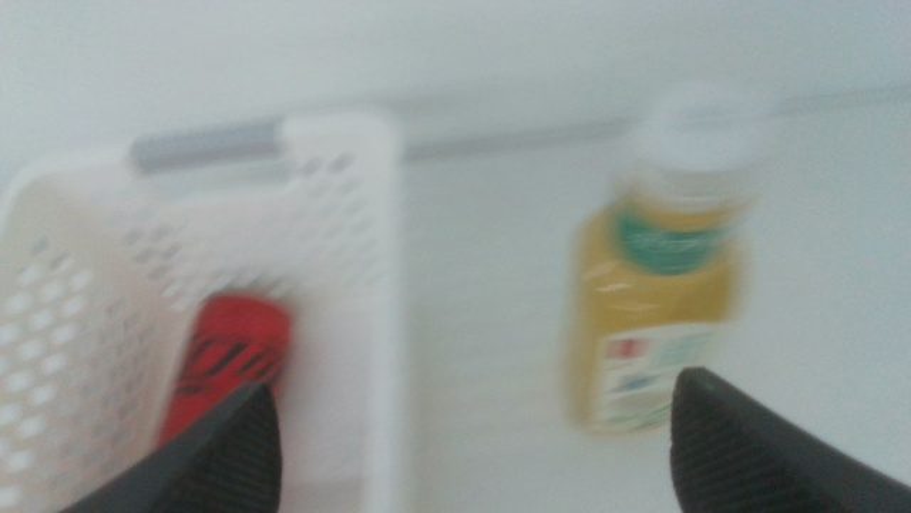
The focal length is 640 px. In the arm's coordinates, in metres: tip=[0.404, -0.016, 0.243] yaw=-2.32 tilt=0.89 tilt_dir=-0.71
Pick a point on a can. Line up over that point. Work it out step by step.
Can: at (228, 362)
Spot straight below the gripper: below the image
Gap right in the image ≈ -0.142 m
Gap up in the image ≈ 0.098 m
Image right, in the arm's axes = (cos(yaw), sin(yaw)) = (cos(-2.32), sin(-2.32)) = (-0.681, -0.732)
Image up, in the arm's axes = (-sin(yaw), cos(yaw)) = (0.732, -0.681)
Move = gap right · image right + gap up · image up = -0.142 · (-0.681, -0.732) + 0.098 · (0.732, -0.681) = (0.168, 0.037) m
Target = tip + move = (0.404, -0.016) + (0.168, 0.037) = (0.572, 0.021) m
Distance to move = √(0.168² + 0.037²) = 0.172 m
Already lined up (within 0.02 m)? 0.172 ≥ 0.02, so no
